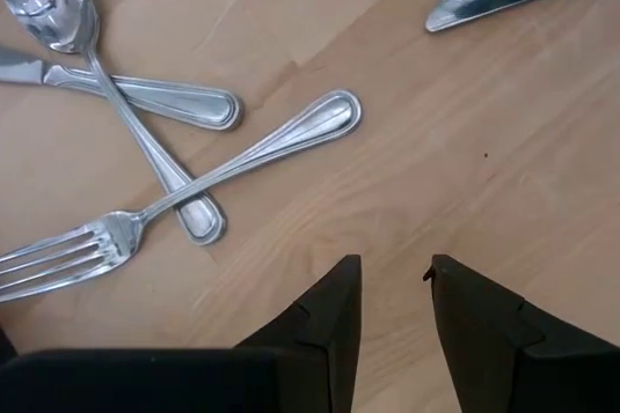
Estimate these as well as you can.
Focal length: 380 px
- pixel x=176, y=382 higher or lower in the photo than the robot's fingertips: lower
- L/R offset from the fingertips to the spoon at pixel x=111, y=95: left 13.5 cm
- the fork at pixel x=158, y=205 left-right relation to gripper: left
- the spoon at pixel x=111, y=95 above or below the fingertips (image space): above
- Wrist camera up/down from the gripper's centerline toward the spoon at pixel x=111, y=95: up
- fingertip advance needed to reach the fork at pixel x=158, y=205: 7.7 cm
